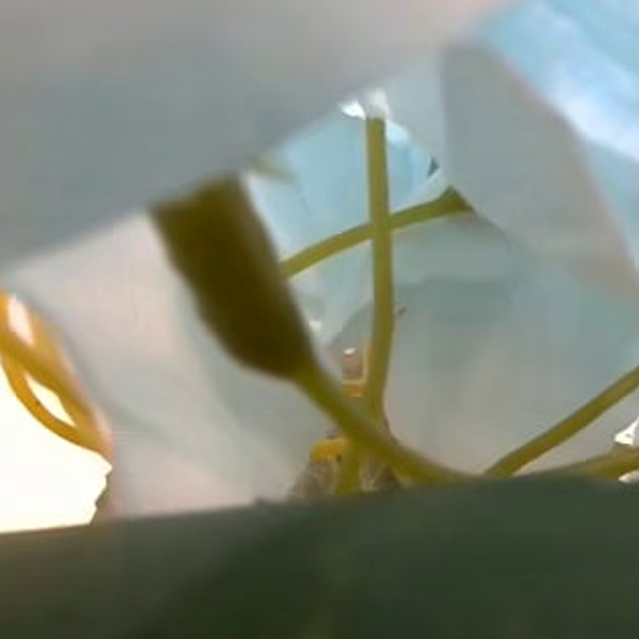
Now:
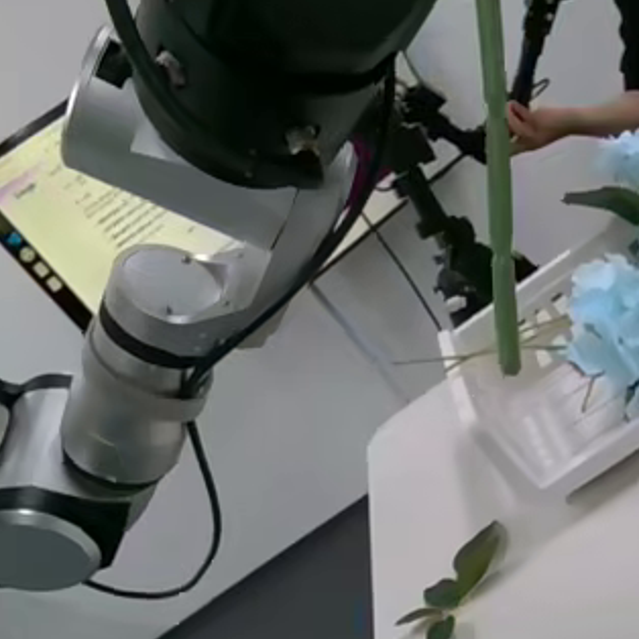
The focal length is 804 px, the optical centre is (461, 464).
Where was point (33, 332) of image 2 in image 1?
out of view
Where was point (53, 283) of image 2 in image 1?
out of view
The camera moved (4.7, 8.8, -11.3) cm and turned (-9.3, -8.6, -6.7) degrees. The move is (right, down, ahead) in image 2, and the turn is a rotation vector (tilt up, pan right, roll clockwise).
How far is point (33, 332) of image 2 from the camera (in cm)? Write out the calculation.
Same point in image 1: out of view, so can't triangulate
Estimated depth ~ 219.6 cm
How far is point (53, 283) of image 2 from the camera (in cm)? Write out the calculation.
Same point in image 1: out of view, so can't triangulate
Estimated depth ~ 179.4 cm
